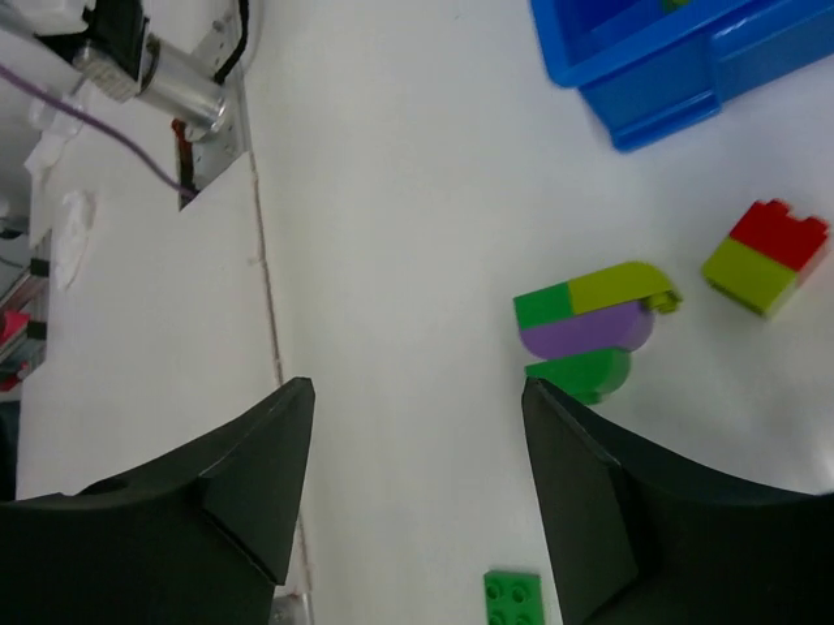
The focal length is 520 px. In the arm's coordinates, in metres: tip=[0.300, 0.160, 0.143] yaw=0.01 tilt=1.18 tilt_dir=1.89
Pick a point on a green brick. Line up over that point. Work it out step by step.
Green brick: at (514, 593)
Where the gripper would land: (595, 411)
Offset right in the picture ≈ -0.051 m
Offset up in the picture ≈ -0.097 m
Picture right, in the arm's axes = (cos(yaw), sin(yaw)) = (cos(0.01), sin(0.01)) = (1.000, 0.010)
Picture up, in the arm's axes = (-sin(yaw), cos(yaw)) = (-0.010, 1.000)
Move = offset right × picture right + offset up × picture up = -0.051 × (1.000, 0.010) + (-0.097) × (-0.010, 1.000) = (-0.050, -0.098) m
Target = tip + move = (0.300, 0.160) + (-0.050, -0.098) = (0.250, 0.062) m
Length of the move = √((-0.050)² + (-0.098)²) = 0.110 m
Lined up to begin with (within 0.02 m)? 0.110 ≥ 0.02, so no
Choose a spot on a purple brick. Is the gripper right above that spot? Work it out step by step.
Purple brick: at (620, 326)
Where the gripper would land: (595, 411)
Offset right in the picture ≈ 0.025 m
Offset up in the picture ≈ 0.038 m
Picture right, in the arm's axes = (cos(yaw), sin(yaw)) = (cos(0.01), sin(0.01)) = (1.000, 0.010)
Picture up, in the arm's axes = (-sin(yaw), cos(yaw)) = (-0.010, 1.000)
Move = offset right × picture right + offset up × picture up = 0.025 × (1.000, 0.010) + 0.038 × (-0.010, 1.000) = (0.025, 0.038) m
Target = tip + move = (0.300, 0.160) + (0.025, 0.038) = (0.325, 0.198) m
Length of the move = √(0.025² + 0.038²) = 0.045 m
Lined up (within 0.02 m)? 0.045 ≥ 0.02, so no
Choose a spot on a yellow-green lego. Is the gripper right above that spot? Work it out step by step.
Yellow-green lego: at (632, 280)
Where the gripper would land: (595, 411)
Offset right in the picture ≈ 0.033 m
Offset up in the picture ≈ 0.060 m
Picture right, in the arm's axes = (cos(yaw), sin(yaw)) = (cos(0.01), sin(0.01)) = (1.000, 0.010)
Picture up, in the arm's axes = (-sin(yaw), cos(yaw)) = (-0.010, 1.000)
Move = offset right × picture right + offset up × picture up = 0.033 × (1.000, 0.010) + 0.060 × (-0.010, 1.000) = (0.032, 0.060) m
Target = tip + move = (0.300, 0.160) + (0.032, 0.060) = (0.332, 0.220) m
Length of the move = √(0.032² + 0.060²) = 0.068 m
Lined up (within 0.02 m)? 0.068 ≥ 0.02, so no
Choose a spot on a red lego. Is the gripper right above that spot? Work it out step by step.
Red lego: at (795, 241)
Where the gripper would land: (595, 411)
Offset right in the picture ≈ 0.099 m
Offset up in the picture ≈ 0.064 m
Picture right, in the arm's axes = (cos(yaw), sin(yaw)) = (cos(0.01), sin(0.01)) = (1.000, 0.010)
Picture up, in the arm's axes = (-sin(yaw), cos(yaw)) = (-0.010, 1.000)
Move = offset right × picture right + offset up × picture up = 0.099 × (1.000, 0.010) + 0.064 × (-0.010, 1.000) = (0.098, 0.065) m
Target = tip + move = (0.300, 0.160) + (0.098, 0.065) = (0.398, 0.225) m
Length of the move = √(0.098² + 0.065²) = 0.118 m
Lined up (within 0.02 m)? 0.118 ≥ 0.02, so no
